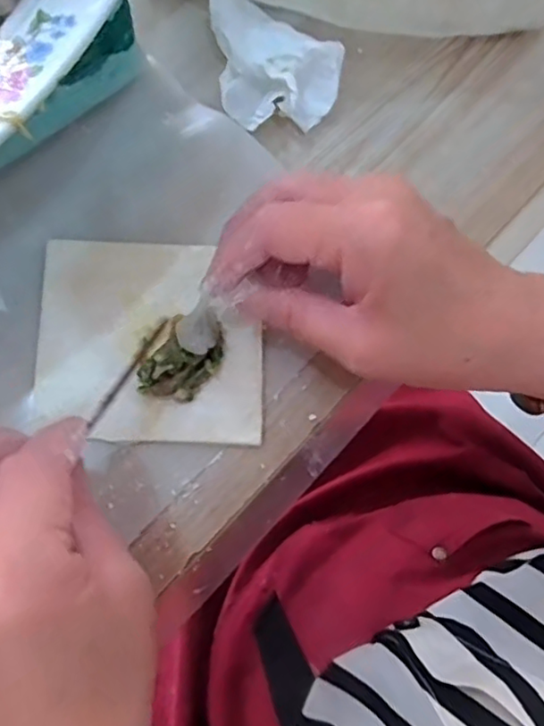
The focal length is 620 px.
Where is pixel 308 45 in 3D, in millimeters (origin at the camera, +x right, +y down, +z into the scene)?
(17, -149, 293)

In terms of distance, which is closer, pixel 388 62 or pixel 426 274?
pixel 426 274

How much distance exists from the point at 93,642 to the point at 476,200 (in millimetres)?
259

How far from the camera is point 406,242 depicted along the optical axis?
21.7cm

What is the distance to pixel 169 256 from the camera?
29.0cm

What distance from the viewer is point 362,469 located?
48.9 cm

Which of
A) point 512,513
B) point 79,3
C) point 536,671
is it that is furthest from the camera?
point 512,513

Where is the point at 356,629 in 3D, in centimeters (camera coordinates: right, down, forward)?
(4.9, 15.3, 36.1)

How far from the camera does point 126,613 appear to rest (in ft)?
0.606

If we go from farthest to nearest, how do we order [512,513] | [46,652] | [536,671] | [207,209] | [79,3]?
[512,513] > [207,209] > [536,671] > [79,3] > [46,652]

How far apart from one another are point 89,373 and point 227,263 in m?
0.085

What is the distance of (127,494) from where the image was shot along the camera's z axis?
27.0 centimetres

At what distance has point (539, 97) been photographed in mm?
328

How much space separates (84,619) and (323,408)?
144 millimetres

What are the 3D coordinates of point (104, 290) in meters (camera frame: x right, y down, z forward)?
(-0.077, -0.033, 0.286)

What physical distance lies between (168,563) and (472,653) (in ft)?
0.442

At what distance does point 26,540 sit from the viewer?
166 millimetres

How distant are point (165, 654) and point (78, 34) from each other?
0.418m

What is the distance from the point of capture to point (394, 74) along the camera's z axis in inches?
12.62

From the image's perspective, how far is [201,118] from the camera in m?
0.307

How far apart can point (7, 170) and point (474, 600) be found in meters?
0.309

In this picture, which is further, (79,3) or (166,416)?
(166,416)

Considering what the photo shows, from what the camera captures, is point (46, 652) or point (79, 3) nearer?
point (46, 652)
